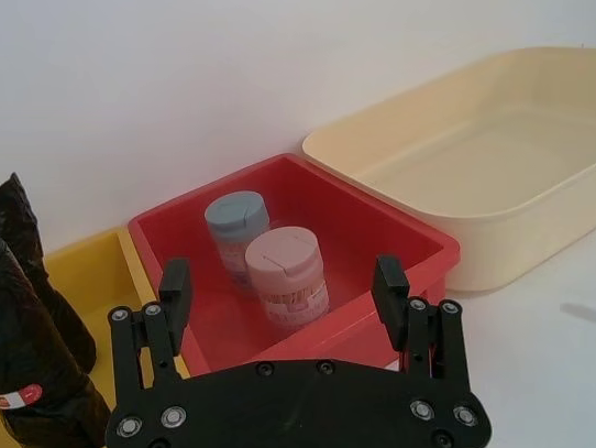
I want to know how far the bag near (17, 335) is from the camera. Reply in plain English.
The camera is 19.9 centimetres from the bag near (17, 335).
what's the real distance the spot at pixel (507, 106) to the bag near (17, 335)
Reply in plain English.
Looks like 60.1 centimetres.
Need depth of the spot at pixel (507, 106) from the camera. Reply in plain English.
Close to 58.5 centimetres.
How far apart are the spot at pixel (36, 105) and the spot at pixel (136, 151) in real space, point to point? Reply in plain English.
Somewhere around 8.8 centimetres.
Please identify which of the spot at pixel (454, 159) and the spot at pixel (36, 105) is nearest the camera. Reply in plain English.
the spot at pixel (36, 105)
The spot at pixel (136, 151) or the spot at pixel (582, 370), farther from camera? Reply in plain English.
The spot at pixel (136, 151) is the farther one.
